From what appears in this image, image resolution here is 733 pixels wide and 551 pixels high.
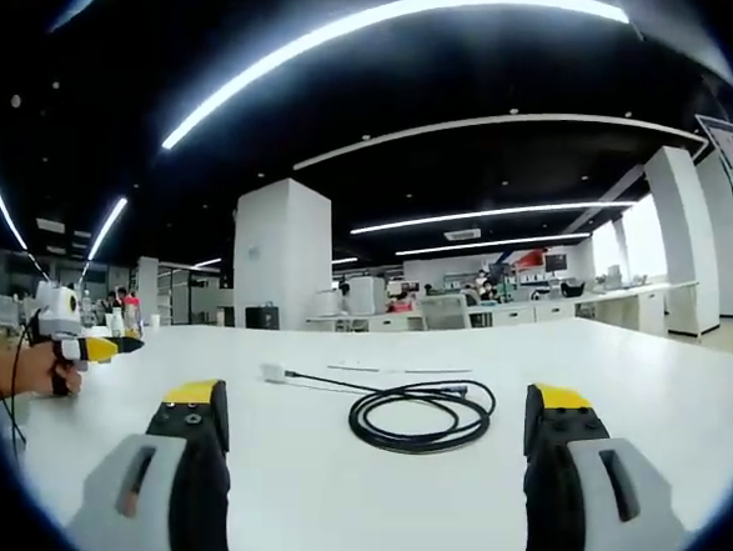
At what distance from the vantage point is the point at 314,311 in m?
3.624

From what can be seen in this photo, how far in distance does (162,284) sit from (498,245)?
8.716 meters

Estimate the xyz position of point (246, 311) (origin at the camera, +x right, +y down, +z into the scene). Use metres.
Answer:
(-1.498, 0.451, 3.034)

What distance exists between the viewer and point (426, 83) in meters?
1.955

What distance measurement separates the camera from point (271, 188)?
11.621 ft

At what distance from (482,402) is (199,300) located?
7.060 metres

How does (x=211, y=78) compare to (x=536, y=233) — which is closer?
(x=211, y=78)

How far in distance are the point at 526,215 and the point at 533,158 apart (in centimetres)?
210.5

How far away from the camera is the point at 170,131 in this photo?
1829 millimetres

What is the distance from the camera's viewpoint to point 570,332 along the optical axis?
0.587 meters

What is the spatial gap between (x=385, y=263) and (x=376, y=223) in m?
0.869

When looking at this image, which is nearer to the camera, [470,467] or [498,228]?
[470,467]

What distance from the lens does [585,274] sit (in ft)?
15.353

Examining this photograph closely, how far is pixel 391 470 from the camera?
0.164 m

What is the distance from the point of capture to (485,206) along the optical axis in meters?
4.715

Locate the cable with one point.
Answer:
(421, 416)

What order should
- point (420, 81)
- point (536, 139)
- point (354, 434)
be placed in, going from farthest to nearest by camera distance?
point (536, 139)
point (420, 81)
point (354, 434)

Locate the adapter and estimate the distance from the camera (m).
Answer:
[271,372], 0.424 m

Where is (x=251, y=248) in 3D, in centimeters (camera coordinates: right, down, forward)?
(-166.7, -39.5, 355.7)
